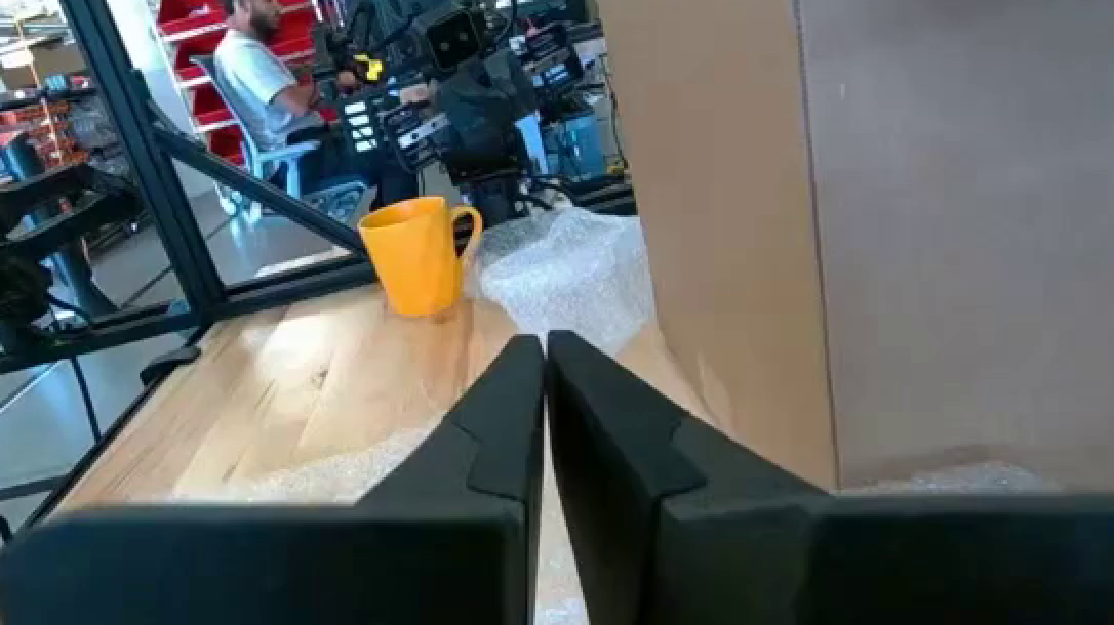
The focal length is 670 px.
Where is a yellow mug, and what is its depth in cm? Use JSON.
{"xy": [409, 238], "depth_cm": 60.4}
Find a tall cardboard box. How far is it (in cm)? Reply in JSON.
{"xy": [874, 39], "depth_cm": 17.5}
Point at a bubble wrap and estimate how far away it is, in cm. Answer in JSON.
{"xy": [559, 267], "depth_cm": 59.4}
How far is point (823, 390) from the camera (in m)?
0.216
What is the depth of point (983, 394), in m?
0.214
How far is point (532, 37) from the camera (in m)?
0.590
